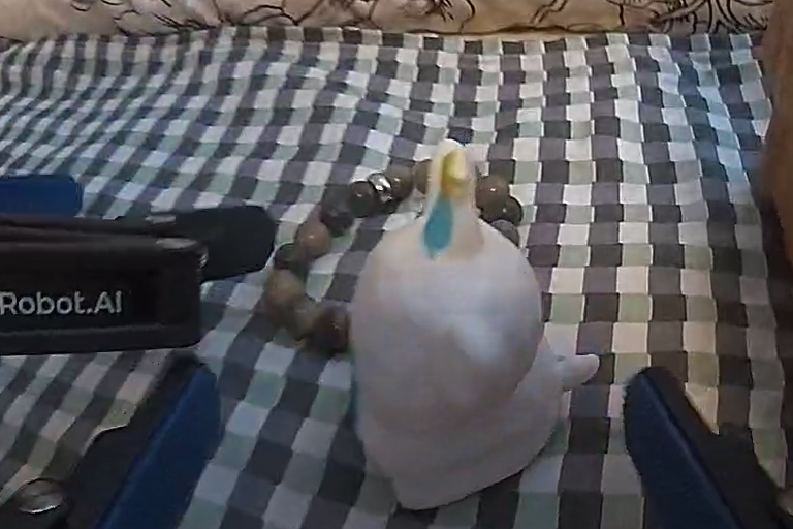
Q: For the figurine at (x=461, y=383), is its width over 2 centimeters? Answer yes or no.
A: Yes.
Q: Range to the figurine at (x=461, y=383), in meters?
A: 0.108 meters.
